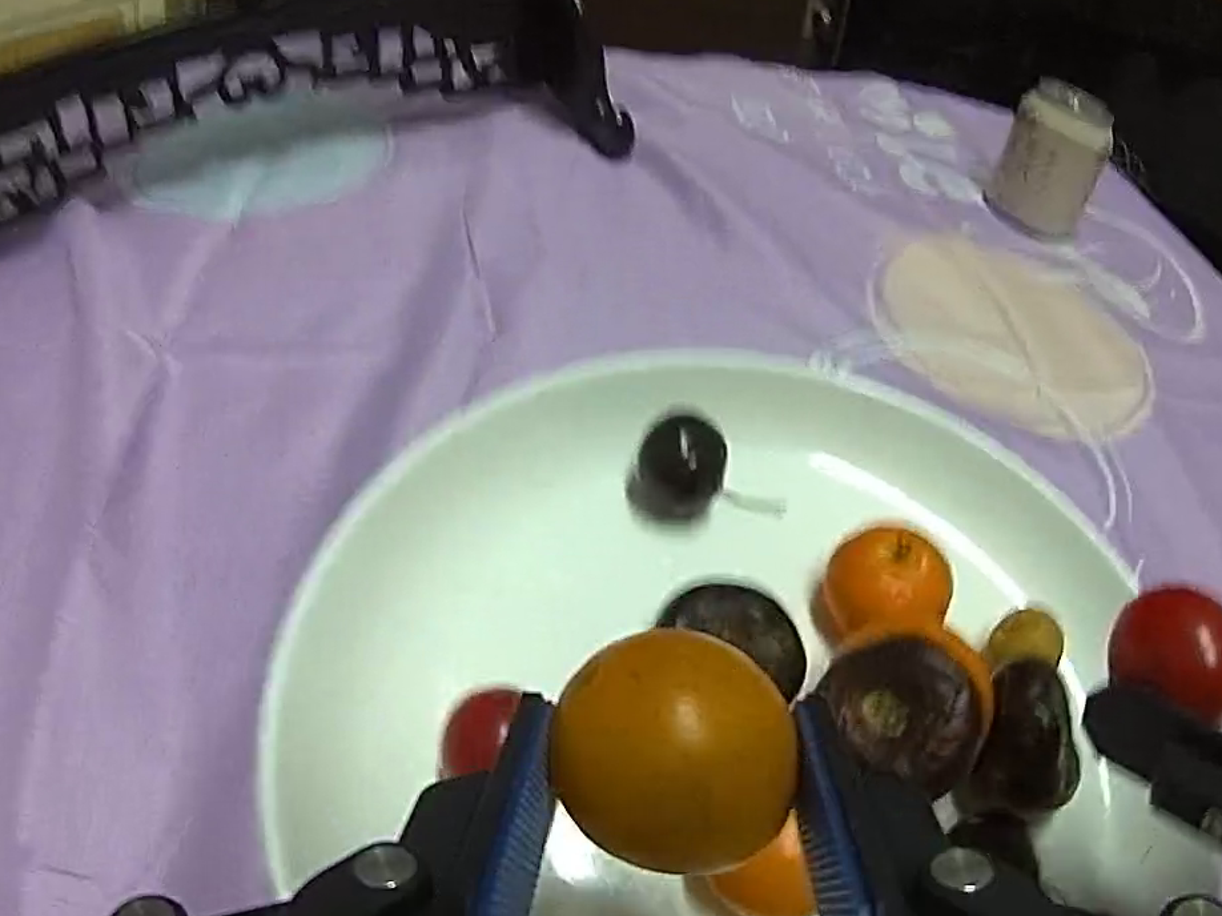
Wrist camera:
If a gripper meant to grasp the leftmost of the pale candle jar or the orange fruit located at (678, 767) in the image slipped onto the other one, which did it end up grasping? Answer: the pale candle jar
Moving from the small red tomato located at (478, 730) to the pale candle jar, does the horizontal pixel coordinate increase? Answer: yes
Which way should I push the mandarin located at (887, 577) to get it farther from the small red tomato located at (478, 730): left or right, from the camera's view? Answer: right
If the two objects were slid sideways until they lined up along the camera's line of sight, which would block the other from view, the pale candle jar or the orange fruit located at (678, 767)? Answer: the orange fruit
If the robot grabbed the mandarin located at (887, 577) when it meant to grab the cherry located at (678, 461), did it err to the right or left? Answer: right
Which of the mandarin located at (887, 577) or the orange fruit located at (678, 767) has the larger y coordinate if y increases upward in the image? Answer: the mandarin
